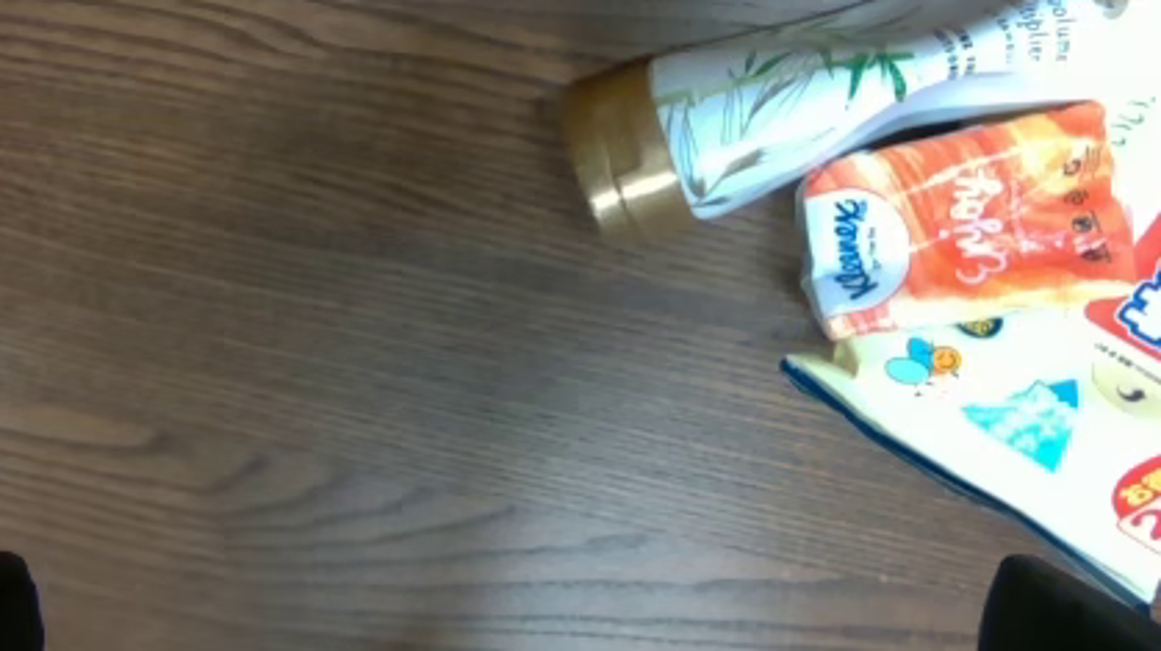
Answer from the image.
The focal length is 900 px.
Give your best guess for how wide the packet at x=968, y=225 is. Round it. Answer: 2in.
